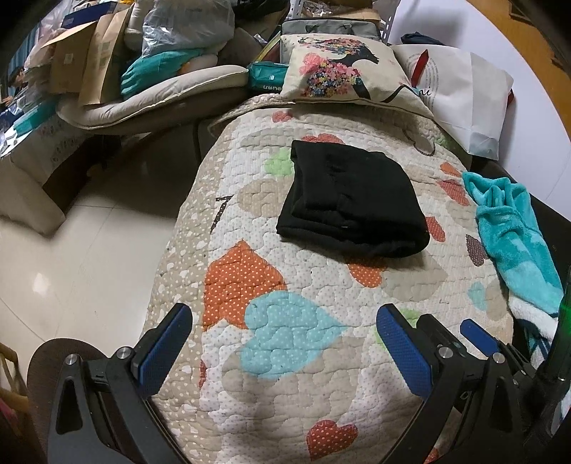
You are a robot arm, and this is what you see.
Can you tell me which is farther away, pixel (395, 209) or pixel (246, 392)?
pixel (395, 209)

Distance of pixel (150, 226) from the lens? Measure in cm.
66.6

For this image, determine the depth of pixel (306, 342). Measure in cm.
18.5

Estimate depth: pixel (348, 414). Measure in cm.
14.1

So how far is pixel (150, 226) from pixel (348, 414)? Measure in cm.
77.2

